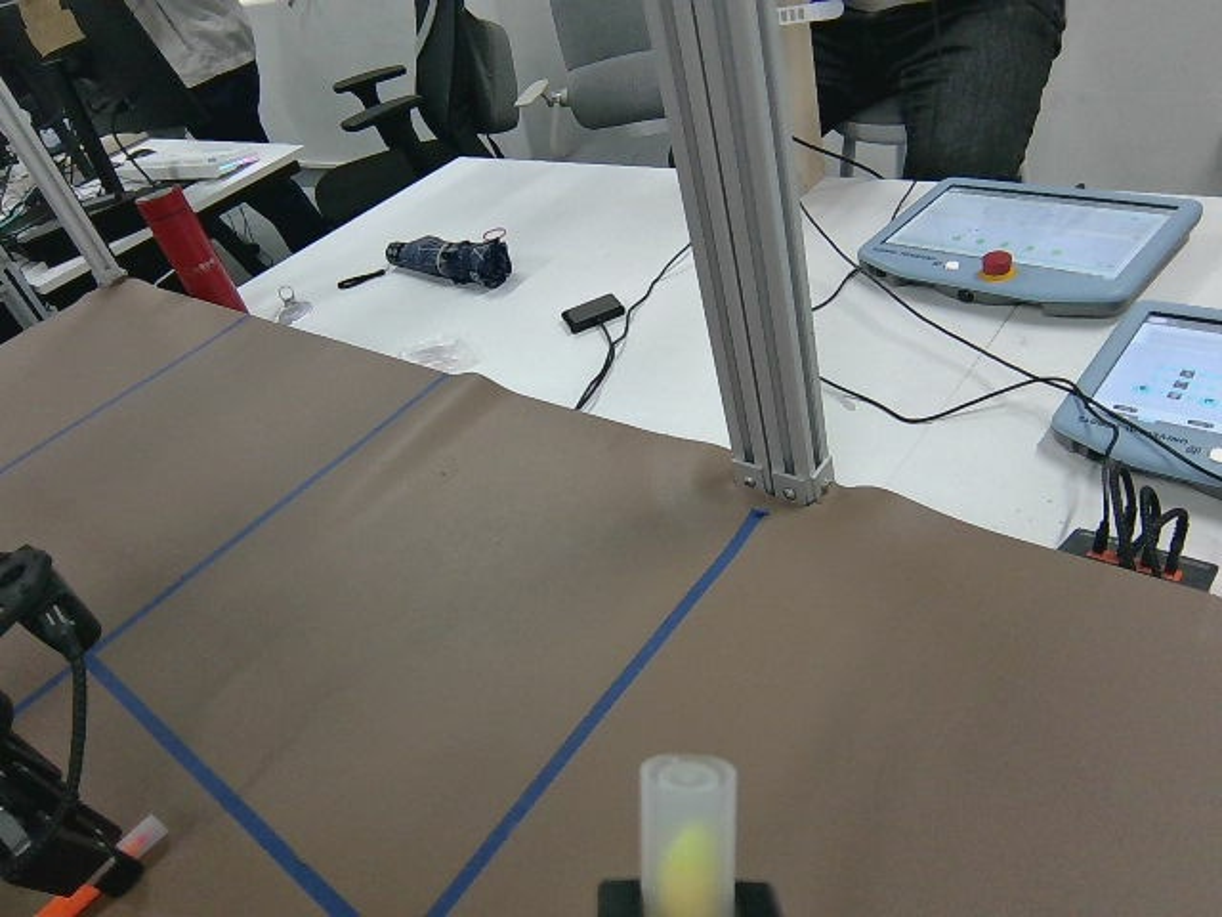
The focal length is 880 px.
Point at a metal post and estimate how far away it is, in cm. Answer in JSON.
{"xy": [718, 46], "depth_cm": 43.8}
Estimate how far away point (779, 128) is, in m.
0.462
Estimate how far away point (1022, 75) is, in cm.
126.8
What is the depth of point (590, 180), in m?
1.506
